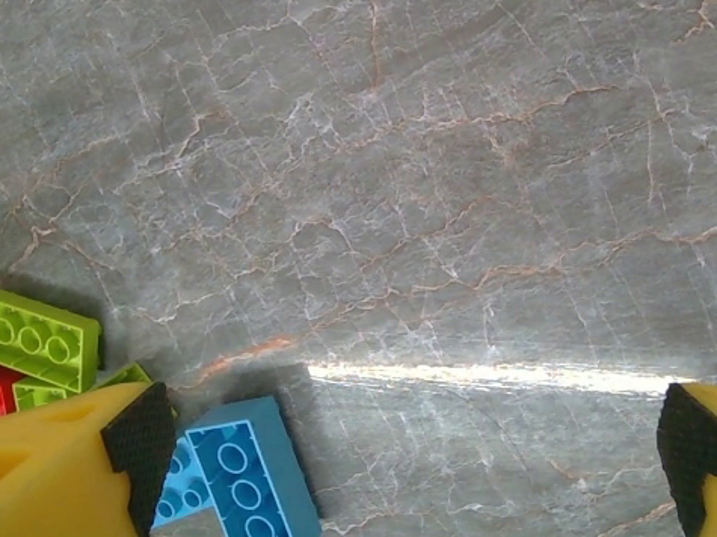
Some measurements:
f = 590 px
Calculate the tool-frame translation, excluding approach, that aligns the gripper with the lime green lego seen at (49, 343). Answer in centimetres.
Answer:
16.5 cm to the left, 10.6 cm down
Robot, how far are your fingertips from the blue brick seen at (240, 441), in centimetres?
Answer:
~16.7 cm
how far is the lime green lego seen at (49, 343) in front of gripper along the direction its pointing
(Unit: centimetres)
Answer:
~13.8 cm
